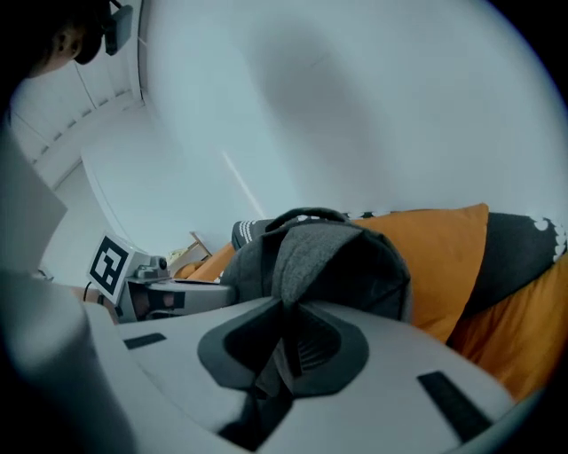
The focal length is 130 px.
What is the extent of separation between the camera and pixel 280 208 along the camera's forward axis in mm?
579

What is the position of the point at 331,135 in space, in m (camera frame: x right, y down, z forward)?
(0.108, -0.216, 0.268)

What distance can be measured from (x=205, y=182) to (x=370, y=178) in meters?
1.137

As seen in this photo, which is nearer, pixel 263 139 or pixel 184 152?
pixel 263 139

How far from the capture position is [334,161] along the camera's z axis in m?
0.307

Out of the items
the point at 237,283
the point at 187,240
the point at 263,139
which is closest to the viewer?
the point at 237,283

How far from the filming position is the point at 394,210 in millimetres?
273

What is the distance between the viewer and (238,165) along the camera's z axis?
57.9 cm

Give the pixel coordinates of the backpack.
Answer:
[364,267]

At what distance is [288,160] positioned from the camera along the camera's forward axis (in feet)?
1.293

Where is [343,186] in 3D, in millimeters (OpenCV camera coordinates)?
(155, -110, 335)

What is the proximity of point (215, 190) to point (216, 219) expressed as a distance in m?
0.441

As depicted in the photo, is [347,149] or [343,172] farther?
[343,172]

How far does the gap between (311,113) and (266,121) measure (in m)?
0.158

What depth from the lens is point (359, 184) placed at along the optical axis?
0.984 ft

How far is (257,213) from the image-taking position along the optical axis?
74.9 cm

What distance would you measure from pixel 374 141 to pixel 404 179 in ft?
0.336

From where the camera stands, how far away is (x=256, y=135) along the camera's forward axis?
0.405 metres
